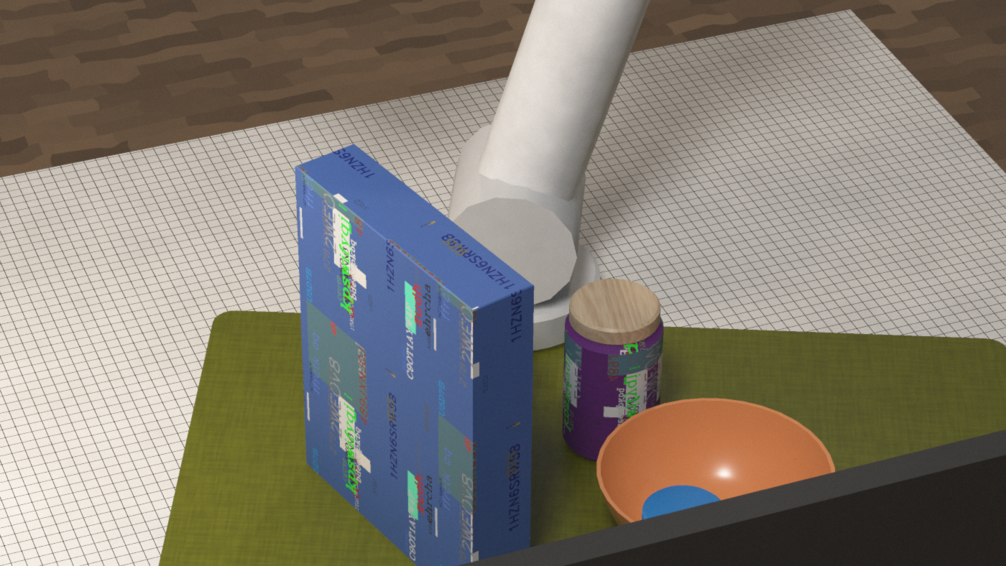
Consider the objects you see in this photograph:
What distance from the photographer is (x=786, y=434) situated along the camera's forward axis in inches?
88.78

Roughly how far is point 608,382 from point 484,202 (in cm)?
19.0

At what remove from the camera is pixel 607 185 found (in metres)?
2.619

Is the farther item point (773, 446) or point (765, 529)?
point (773, 446)

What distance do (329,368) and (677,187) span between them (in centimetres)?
50.8

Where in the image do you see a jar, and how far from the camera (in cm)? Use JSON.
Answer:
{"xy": [609, 360], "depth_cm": 224.4}

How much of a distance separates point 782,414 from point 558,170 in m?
0.265

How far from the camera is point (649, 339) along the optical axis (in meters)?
2.250

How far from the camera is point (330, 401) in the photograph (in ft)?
7.323

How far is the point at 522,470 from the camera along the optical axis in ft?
6.950

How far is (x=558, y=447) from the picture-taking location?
232.3cm

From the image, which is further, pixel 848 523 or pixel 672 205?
pixel 672 205

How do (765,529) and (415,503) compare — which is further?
(415,503)

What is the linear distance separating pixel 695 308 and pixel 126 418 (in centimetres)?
47.2

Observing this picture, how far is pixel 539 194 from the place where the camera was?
2359 mm

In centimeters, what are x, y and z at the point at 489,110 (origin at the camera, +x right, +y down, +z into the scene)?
(-1.2, -15.4, 271.6)

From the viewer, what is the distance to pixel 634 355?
2245 mm

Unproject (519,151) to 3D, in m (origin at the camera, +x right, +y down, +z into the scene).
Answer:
(0.012, -0.102, 2.345)
